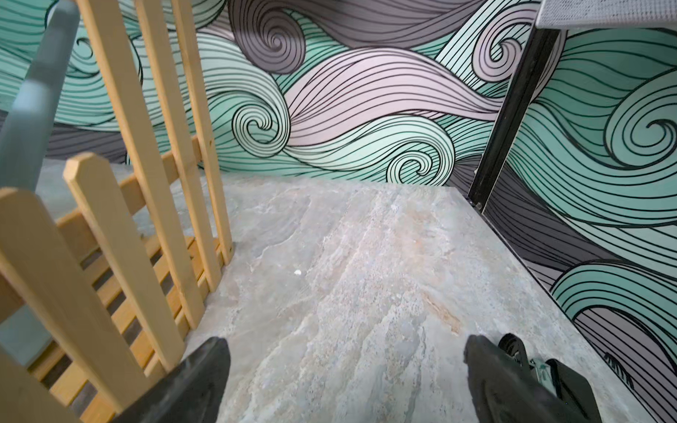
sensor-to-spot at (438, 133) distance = 491 mm
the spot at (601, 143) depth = 320 mm
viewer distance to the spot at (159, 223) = 168 mm
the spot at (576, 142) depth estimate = 349 mm
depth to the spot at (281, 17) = 397 mm
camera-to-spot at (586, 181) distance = 337 mm
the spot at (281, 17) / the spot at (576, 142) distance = 479 mm
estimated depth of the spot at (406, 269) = 314 mm
